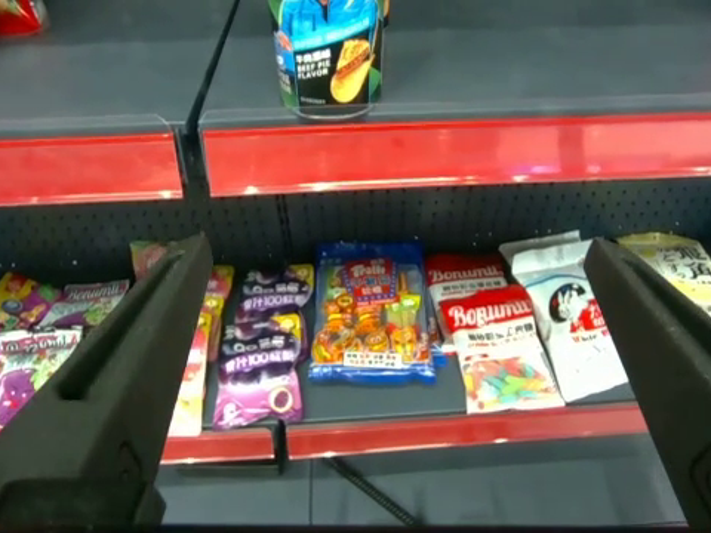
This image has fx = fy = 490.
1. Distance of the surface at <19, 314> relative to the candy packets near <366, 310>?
512mm
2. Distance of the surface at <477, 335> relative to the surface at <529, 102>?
391mm
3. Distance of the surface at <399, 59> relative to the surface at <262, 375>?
424mm
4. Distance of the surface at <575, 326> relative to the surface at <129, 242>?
664mm
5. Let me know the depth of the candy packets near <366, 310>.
674mm
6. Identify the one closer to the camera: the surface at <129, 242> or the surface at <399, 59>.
the surface at <399, 59>
